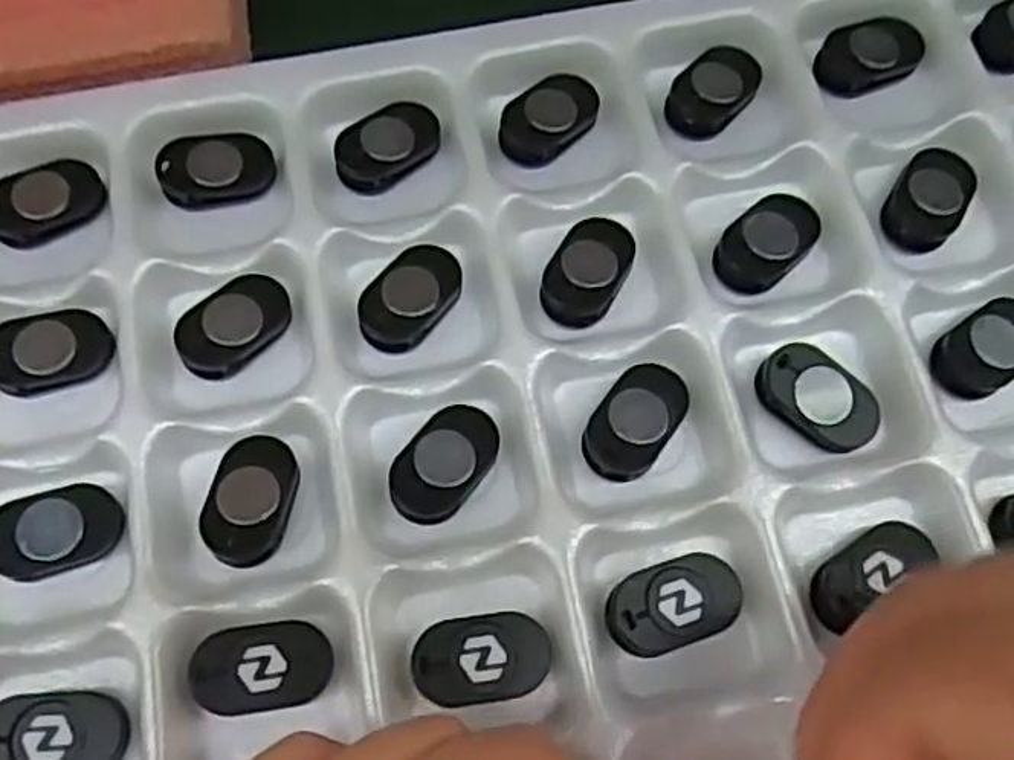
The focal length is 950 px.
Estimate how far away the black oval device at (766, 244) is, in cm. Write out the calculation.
Opposite edges: (806, 202), (723, 284)
Physical span ≈ 2.9 cm
Span in pixels = √((806 − 723)² + (284 − 202)²) = 117 px
Distance = focal length × physical span / span in pixels = 950 × 2.9 / 117 = 23.5 cm
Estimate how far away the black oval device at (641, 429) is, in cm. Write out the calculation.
Opposite edges: (670, 369), (598, 475)
Physical span ≈ 2.9 cm
Span in pixels = √((670 − 598)² + (475 − 369)²) = 128 px
Distance = focal length × physical span / span in pixels = 950 × 2.9 / 128 = 21.5 cm
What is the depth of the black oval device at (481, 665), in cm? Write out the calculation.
Opposite edges: (411, 670), (552, 649)
Physical span ≈ 3.0 cm
Span in pixels = √((552 − 411)² + (670 − 649)²) = 143 px
Distance = focal length × physical span / span in pixels = 950 × 3.0 / 143 = 19.9 cm
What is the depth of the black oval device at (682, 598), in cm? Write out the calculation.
Opposite edges: (607, 629), (739, 580)
Physical span ≈ 3.0 cm
Span in pixels = √((739 − 607)² + (629 − 580)²) = 141 px
Distance = focal length × physical span / span in pixels = 950 × 3.0 / 141 = 20.2 cm
